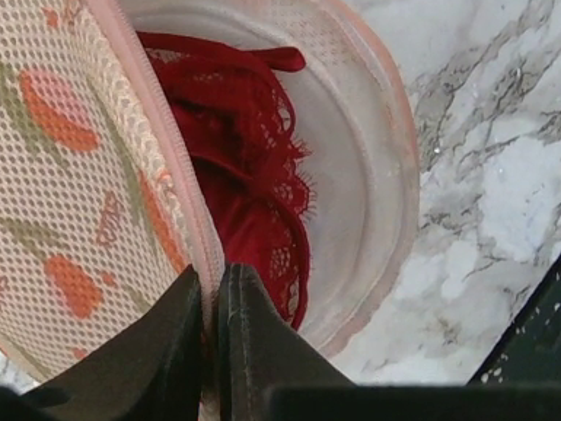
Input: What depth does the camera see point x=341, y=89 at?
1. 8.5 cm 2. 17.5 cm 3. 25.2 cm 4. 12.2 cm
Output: 3. 25.2 cm
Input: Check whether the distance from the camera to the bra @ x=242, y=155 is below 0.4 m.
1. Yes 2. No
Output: 1. Yes
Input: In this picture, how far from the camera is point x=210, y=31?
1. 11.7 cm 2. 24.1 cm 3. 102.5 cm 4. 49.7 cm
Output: 2. 24.1 cm
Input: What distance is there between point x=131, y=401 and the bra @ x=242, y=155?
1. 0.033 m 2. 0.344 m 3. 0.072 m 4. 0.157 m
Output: 4. 0.157 m
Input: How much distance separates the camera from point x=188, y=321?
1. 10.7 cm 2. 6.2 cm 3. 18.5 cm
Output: 1. 10.7 cm
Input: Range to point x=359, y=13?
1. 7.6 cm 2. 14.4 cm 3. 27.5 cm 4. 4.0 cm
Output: 3. 27.5 cm
